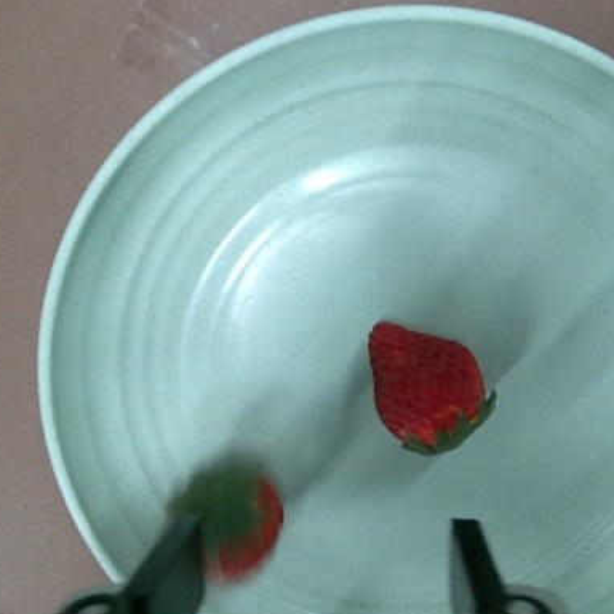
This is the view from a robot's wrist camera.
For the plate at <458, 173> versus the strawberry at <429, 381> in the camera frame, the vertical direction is up.
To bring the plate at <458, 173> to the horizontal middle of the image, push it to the left.
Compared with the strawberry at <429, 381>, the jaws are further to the left in the image.
